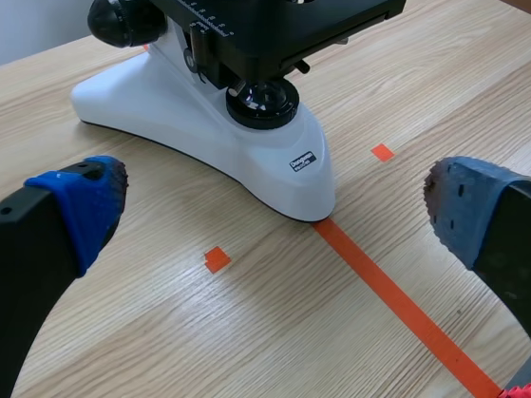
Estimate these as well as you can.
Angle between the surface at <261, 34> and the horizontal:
2 deg
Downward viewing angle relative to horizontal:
56 deg
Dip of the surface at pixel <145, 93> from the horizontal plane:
31 deg
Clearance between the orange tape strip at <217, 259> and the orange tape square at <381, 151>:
19.6 centimetres
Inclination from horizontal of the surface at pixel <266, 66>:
84 deg
